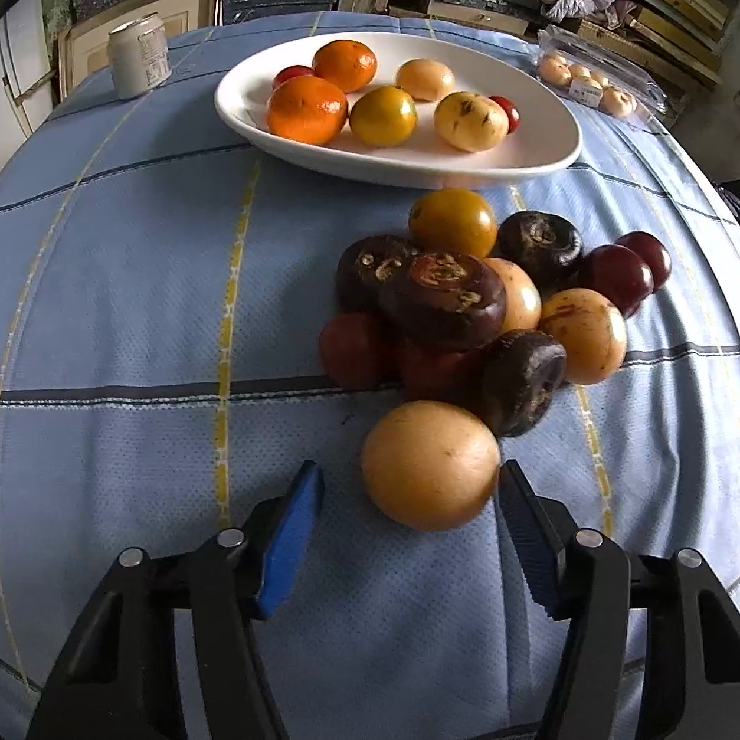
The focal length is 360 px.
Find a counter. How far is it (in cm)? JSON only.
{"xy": [115, 267], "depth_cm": 13.6}
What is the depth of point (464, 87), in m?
0.24
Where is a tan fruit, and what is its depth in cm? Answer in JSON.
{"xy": [430, 465], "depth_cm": 10.3}
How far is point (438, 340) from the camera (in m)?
0.11
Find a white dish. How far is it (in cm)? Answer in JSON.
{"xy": [529, 149], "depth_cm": 20.5}
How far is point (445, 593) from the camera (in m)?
0.12
